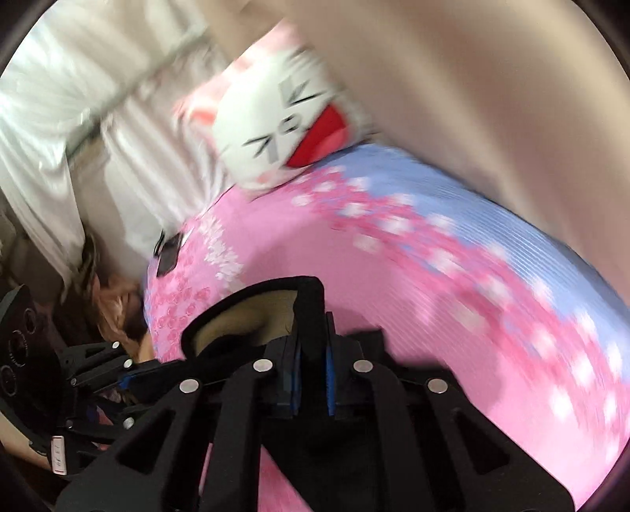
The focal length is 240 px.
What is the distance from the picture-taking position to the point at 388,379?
0.234ft

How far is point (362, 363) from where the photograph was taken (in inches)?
3.19

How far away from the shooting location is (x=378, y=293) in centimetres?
32.0

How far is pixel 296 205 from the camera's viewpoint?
50.1cm

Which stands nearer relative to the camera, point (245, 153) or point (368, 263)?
point (368, 263)

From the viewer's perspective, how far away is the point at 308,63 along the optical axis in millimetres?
391

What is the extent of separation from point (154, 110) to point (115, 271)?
1.737 ft

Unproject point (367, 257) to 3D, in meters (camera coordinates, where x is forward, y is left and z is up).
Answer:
(0.361, -0.081, 0.001)

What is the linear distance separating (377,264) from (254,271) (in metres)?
0.217

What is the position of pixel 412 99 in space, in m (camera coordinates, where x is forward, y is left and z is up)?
(0.280, -0.145, 0.232)

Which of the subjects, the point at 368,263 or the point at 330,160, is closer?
the point at 368,263

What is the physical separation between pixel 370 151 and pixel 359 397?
1.766 ft

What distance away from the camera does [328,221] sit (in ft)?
1.435

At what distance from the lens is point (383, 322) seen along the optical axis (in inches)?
11.59

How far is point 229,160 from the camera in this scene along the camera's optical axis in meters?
0.524

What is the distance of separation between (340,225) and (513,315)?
31.0 cm

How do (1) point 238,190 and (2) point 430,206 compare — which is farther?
(1) point 238,190

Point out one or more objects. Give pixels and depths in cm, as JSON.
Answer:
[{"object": "beige headboard", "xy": [492, 99], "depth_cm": 16.1}, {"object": "white cartoon-face cushion", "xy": [291, 122], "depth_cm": 45.4}]
